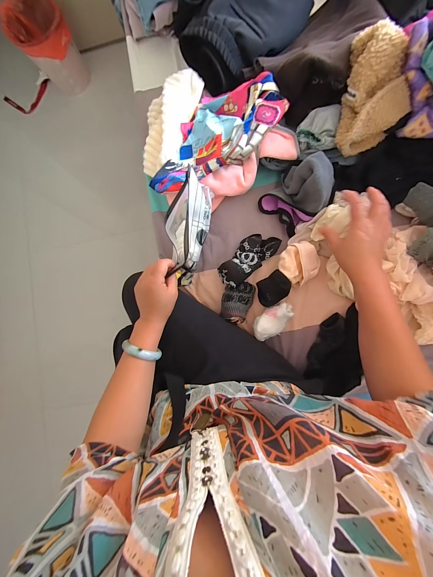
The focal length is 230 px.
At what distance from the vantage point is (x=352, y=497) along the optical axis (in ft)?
0.585

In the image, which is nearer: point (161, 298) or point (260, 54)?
point (161, 298)

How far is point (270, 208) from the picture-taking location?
1.759 ft

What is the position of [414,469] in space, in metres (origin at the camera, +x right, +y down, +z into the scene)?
(0.167, 0.153, 0.192)

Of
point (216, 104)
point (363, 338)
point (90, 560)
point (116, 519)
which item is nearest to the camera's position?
point (90, 560)

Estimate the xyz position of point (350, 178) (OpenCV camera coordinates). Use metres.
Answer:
(0.304, -0.249, 0.517)

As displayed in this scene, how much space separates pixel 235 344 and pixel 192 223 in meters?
0.252

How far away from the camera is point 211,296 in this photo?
0.548 metres

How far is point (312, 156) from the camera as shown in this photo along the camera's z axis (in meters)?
0.432

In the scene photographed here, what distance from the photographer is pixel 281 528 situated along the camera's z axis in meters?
0.170

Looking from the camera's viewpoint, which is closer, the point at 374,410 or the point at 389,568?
the point at 389,568

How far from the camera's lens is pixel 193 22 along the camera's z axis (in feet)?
1.670

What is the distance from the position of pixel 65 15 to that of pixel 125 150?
0.720 m

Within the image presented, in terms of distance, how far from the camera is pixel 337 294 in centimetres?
49.4

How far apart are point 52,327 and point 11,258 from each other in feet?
1.675

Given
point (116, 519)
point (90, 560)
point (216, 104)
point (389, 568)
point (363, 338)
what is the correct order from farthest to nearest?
point (216, 104) → point (363, 338) → point (116, 519) → point (90, 560) → point (389, 568)

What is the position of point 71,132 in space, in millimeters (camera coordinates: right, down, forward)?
(-932, -1003, 1458)

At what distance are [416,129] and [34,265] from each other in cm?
163.0

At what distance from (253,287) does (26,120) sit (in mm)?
1684

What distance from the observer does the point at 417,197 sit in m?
0.452

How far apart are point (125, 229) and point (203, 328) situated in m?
1.927

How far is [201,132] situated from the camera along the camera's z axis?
52.1cm
